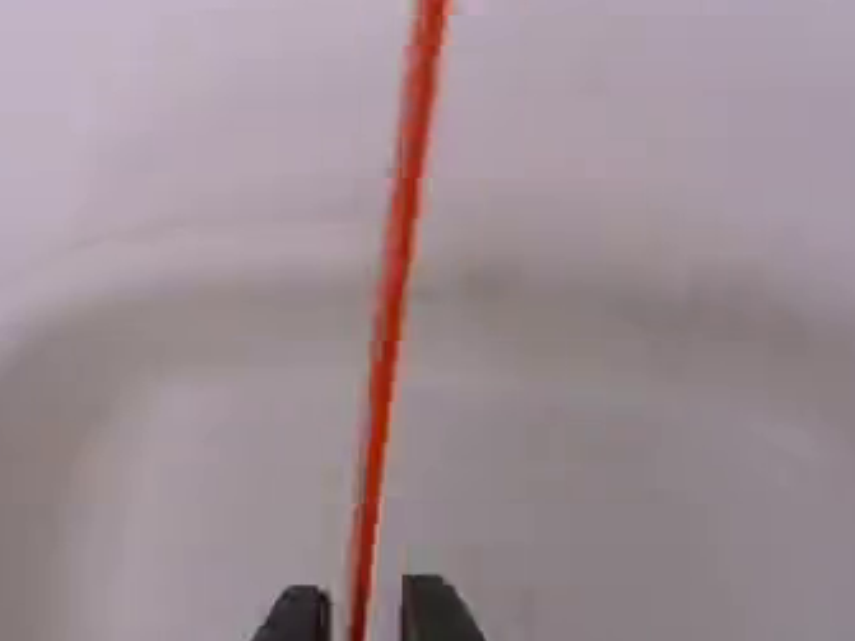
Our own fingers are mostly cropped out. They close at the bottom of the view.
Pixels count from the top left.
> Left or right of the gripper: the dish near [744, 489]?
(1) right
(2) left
1
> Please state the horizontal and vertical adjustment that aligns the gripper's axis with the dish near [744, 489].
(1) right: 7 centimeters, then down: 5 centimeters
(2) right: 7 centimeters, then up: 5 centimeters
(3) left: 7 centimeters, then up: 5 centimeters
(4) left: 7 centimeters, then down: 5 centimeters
1
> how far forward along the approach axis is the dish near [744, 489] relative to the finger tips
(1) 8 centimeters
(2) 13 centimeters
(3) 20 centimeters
1
